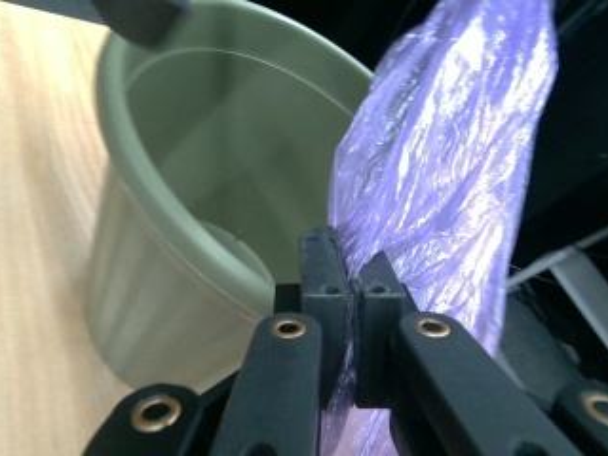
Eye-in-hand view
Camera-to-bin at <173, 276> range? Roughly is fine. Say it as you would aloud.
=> sixteen centimetres
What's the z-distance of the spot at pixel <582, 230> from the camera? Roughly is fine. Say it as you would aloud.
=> one hundred seventy centimetres
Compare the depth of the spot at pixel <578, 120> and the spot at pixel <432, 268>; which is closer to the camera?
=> the spot at pixel <432, 268>
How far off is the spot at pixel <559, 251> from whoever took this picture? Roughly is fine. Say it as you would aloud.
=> one hundred seventy-two centimetres
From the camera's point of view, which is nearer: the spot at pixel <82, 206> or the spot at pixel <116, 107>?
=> the spot at pixel <116, 107>
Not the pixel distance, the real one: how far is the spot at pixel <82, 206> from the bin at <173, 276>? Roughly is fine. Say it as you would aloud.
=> twenty-two centimetres
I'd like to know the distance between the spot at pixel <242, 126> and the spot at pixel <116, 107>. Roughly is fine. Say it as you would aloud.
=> seventeen centimetres
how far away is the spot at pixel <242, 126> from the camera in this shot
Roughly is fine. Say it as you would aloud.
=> thirty-one centimetres
